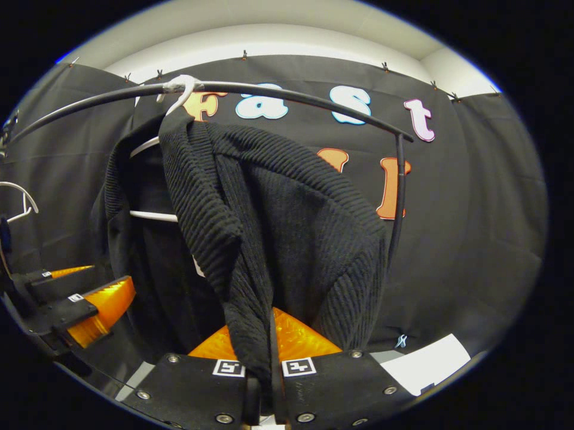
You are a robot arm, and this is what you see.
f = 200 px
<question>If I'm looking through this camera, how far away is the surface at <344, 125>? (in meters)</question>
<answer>About 0.778 m.</answer>
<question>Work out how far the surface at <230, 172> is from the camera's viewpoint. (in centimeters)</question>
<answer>About 13.6 cm.</answer>
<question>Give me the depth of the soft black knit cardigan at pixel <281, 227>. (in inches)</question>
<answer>About 5.5 in.</answer>
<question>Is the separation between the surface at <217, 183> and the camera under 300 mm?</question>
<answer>Yep.</answer>
